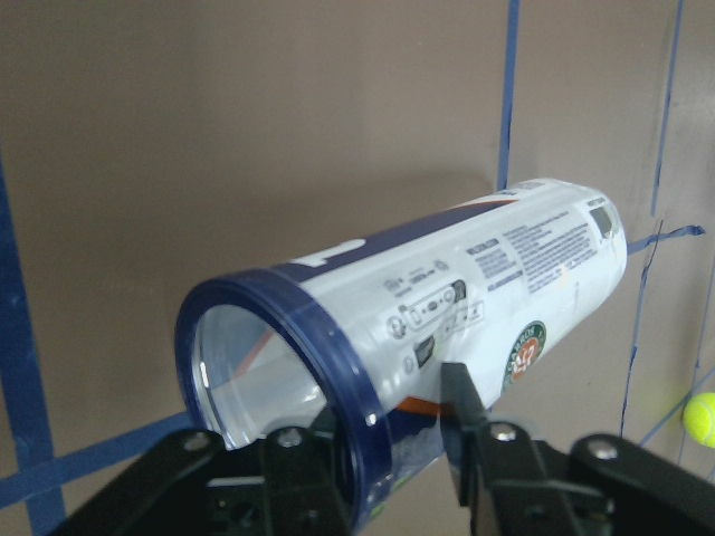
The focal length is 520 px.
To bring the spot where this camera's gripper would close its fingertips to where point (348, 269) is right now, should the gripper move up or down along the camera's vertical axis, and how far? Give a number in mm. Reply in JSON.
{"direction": "up", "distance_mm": 38}

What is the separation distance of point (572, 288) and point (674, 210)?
0.37 metres

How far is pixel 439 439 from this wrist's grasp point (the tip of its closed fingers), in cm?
1.7

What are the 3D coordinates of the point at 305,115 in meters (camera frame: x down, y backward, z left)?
(-0.056, -0.195, 0.023)

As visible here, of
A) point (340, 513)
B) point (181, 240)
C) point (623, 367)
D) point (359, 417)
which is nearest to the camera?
point (340, 513)

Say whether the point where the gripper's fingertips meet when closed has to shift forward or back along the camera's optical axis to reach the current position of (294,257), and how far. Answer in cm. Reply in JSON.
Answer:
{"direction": "forward", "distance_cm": 4.4}

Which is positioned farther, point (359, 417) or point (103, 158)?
point (103, 158)

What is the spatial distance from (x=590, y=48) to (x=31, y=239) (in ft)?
1.08

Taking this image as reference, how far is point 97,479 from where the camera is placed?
167 mm

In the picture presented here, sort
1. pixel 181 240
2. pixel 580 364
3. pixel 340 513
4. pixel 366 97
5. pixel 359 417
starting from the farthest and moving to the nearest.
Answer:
pixel 580 364 > pixel 366 97 > pixel 181 240 > pixel 359 417 > pixel 340 513

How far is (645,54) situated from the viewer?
1.275 feet

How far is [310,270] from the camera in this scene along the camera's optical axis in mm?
145

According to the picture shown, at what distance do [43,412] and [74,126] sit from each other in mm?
83

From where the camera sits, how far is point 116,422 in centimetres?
16.8

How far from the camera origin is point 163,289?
0.17 metres

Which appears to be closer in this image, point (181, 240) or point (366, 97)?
point (181, 240)

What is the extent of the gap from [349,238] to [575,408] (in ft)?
0.98

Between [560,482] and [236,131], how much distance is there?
0.14m

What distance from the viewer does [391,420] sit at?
134mm

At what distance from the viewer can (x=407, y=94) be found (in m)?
0.23

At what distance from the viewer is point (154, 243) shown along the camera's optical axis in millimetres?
165

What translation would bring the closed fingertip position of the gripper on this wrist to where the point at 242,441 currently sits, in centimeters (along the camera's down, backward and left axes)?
(1.8, -1.0, 5.1)

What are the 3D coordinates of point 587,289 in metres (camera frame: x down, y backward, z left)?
(0.010, -0.216, -0.091)

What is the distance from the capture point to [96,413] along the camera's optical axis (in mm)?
163

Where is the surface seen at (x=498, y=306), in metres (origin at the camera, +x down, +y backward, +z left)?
(0.013, -0.173, -0.044)

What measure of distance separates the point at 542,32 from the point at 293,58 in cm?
17.3

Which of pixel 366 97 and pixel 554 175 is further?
pixel 554 175
